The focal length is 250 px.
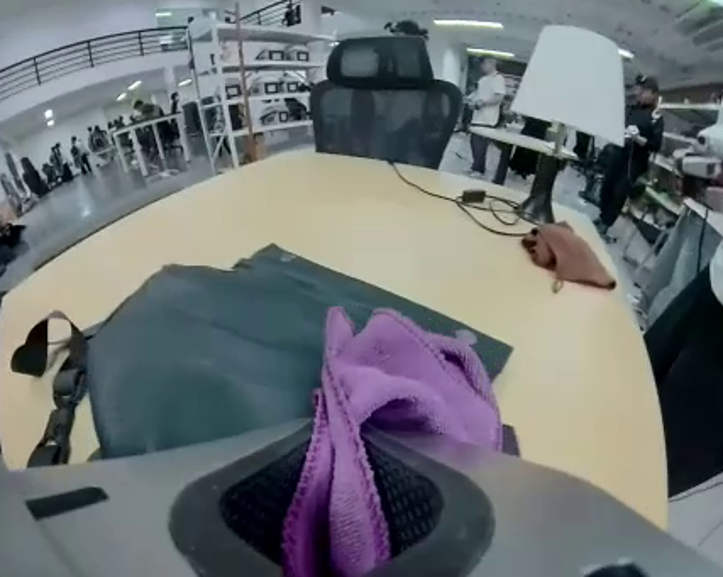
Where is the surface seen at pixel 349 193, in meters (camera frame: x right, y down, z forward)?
(-0.024, -0.202, 0.528)

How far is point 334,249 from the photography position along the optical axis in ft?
1.159

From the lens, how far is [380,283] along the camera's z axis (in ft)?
0.980

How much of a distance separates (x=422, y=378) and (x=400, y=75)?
901 millimetres

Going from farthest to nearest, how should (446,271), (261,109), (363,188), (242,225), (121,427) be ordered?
1. (261,109)
2. (363,188)
3. (242,225)
4. (446,271)
5. (121,427)

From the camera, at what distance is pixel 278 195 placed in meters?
0.519

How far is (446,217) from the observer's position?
45.2 cm

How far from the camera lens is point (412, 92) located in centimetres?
68.3

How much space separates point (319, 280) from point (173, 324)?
0.517 feet

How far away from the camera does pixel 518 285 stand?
31.1 cm

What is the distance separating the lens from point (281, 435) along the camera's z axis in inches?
3.35

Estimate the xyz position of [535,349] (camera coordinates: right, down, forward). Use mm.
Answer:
(180, 61, 233)

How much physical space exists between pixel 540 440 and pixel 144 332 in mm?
310

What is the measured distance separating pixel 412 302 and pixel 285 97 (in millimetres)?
3890

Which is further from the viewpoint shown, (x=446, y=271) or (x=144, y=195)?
(x=144, y=195)

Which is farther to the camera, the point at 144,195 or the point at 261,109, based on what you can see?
the point at 261,109

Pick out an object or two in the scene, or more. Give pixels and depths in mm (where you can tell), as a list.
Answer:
- backpack (212, 347): 142 mm
- purple cloth (373, 413)

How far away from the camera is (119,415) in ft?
0.292
